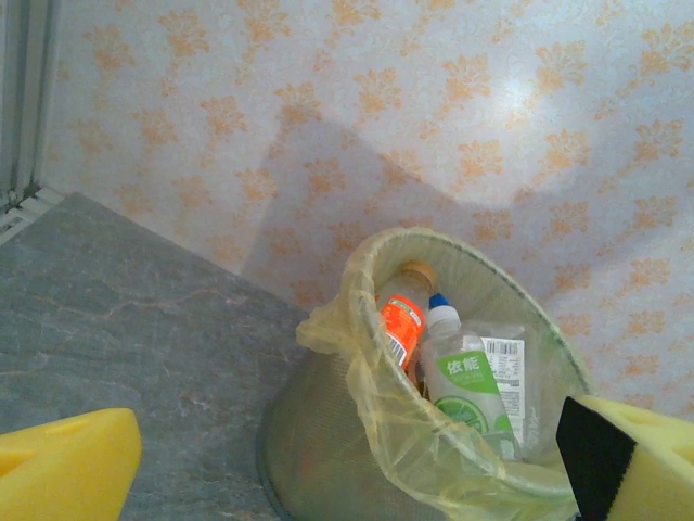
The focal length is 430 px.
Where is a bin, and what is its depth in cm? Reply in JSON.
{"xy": [355, 447], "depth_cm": 34.8}
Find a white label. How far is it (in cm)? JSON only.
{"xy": [504, 353], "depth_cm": 43.1}
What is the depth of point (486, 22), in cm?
41.9
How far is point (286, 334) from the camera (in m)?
0.631
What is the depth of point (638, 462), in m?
0.069
